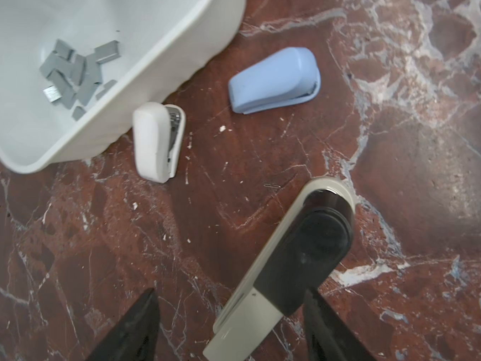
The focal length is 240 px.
Should the robot move its gripper left or right to line up with the black top handle? Answer: right
Are the fingers to the left of the short white plastic stapler? Answer: no
In camera depth, does carrying the short white plastic stapler to the black top handle take it farther from the lens or closer to the lens? Answer: closer
